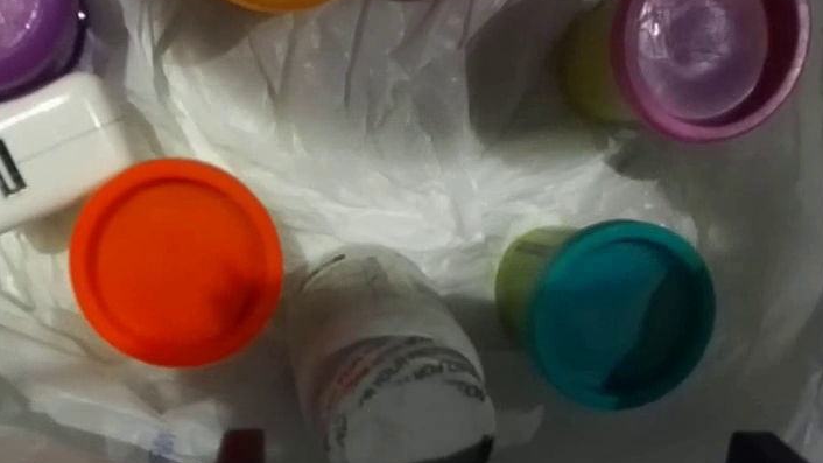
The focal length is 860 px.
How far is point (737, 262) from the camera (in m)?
0.26
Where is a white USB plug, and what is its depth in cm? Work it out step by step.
Location: (36, 155)
Edge pixels: (10, 101), (57, 210)
Size in the image = sqrt((57 - 10)^2 + (210 - 101)^2) = 119 px
Real size: about 2.7 cm
Distance = focal length * real size / size in the image = 860 * 2.7 / 119 = 19.5 cm
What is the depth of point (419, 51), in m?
0.25
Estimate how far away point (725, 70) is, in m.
0.22
